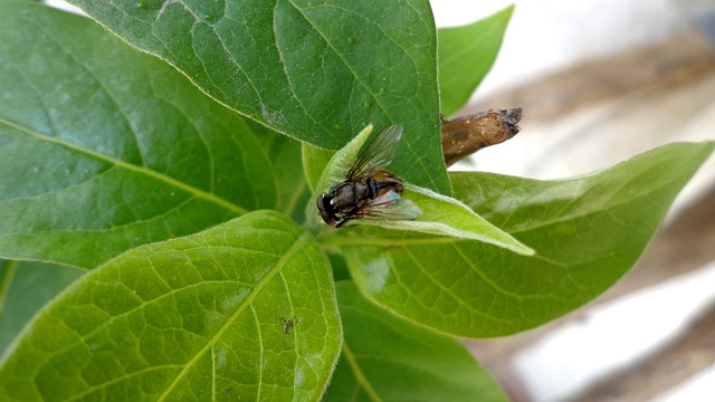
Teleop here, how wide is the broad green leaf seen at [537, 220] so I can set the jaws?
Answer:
Approximately 0.012 m
